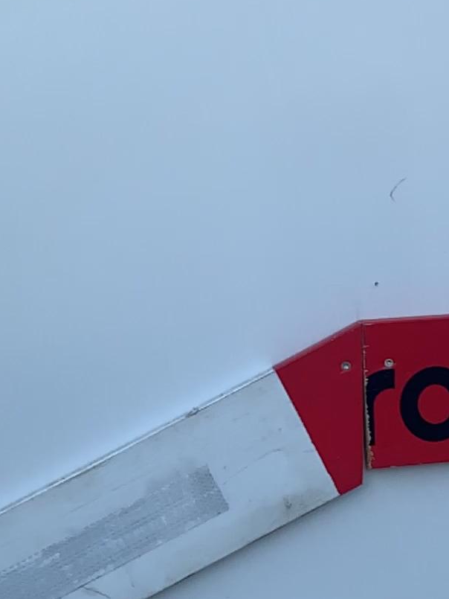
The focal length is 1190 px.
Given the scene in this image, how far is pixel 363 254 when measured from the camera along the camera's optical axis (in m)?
1.16

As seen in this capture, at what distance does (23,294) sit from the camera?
3.76 feet

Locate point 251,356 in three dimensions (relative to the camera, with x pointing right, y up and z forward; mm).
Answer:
(27, -55, 1163)

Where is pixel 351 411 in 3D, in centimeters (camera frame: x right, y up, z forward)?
(12, -11, 115)

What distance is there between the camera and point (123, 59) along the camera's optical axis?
113cm

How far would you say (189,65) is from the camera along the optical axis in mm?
1134

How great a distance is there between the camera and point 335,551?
46.5 inches

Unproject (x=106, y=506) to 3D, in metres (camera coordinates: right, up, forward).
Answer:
(-0.11, -0.20, 1.15)

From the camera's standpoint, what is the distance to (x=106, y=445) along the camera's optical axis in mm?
1165

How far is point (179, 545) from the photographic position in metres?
1.16

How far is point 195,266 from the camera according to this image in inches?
45.4

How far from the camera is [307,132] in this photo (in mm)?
1145
